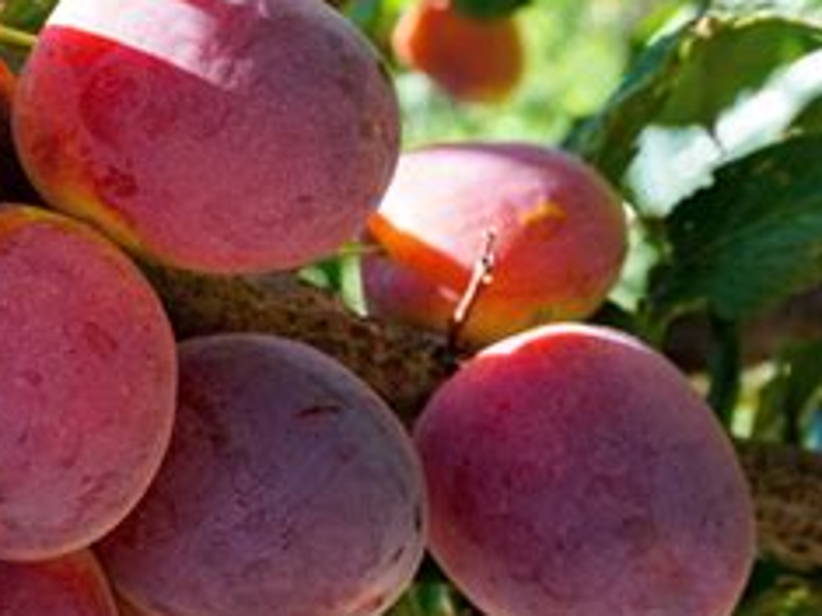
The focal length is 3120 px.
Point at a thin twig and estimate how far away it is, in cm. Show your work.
Position in the image: (473, 288)
Endpoints: (449, 348), (494, 229)
Size in the image = √((494 − 449)² + (348 − 229)²) = 127 px
Actual size ≈ 1.8 cm
Distance = focal length × actual size / size in the image = 3120 × 1.8 / 127 = 44.2 cm
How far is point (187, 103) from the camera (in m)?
0.39
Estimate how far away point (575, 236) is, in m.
0.46
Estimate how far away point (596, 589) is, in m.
0.42
